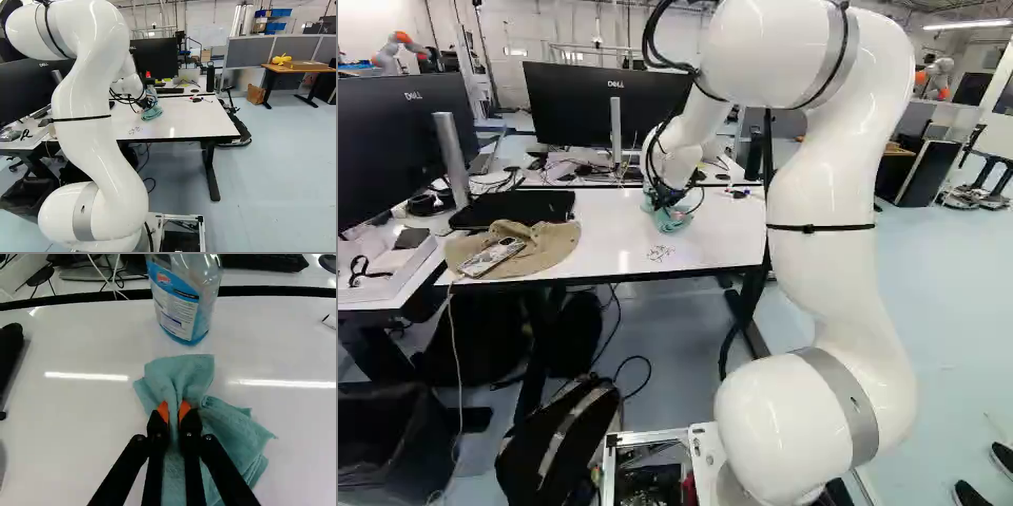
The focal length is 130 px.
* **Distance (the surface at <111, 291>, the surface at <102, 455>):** 36.2 cm
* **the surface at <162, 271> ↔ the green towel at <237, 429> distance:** 22.8 cm
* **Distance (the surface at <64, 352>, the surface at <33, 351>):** 7.8 cm
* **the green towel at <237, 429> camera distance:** 17.9 cm
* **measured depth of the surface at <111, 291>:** 30.6 cm
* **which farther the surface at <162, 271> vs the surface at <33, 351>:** the surface at <33, 351>
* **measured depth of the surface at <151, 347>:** 25.3 cm
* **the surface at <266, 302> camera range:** 27.2 cm
